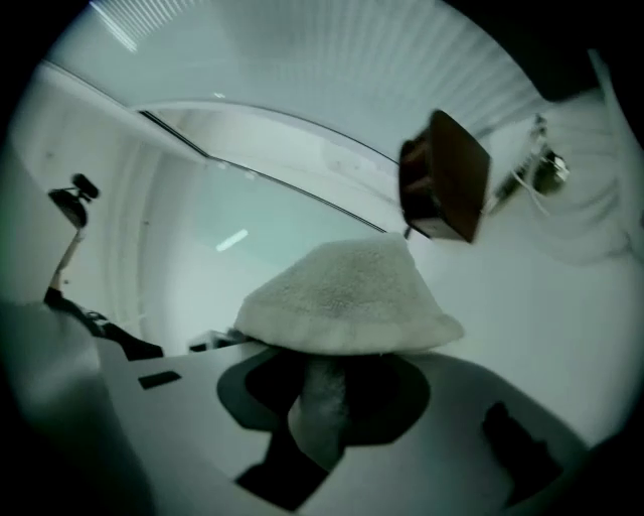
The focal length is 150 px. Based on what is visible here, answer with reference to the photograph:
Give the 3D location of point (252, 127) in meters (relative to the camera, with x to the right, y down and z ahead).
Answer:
(-0.752, -1.373, 1.222)

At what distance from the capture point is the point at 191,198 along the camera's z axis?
3.984ft

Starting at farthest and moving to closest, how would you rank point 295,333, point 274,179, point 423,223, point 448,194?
point 274,179 > point 423,223 > point 448,194 > point 295,333

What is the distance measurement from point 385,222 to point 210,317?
7.132 feet

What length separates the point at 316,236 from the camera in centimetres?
129.2

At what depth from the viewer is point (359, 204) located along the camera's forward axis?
145.2 centimetres

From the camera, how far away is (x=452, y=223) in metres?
0.15

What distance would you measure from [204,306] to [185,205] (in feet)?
3.66

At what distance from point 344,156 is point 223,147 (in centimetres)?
130.5

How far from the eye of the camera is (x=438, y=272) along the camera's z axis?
0.696 ft

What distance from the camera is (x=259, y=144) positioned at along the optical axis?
4.206 feet

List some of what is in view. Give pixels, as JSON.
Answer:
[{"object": "cloth", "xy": [346, 297]}]

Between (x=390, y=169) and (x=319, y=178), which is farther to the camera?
(x=319, y=178)

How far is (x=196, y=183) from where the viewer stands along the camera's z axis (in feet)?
3.90

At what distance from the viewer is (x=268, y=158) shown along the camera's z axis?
4.344 feet

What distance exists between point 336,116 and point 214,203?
1421mm

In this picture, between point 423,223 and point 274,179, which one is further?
point 274,179

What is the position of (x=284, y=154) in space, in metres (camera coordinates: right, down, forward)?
(-0.392, -1.030, 1.325)
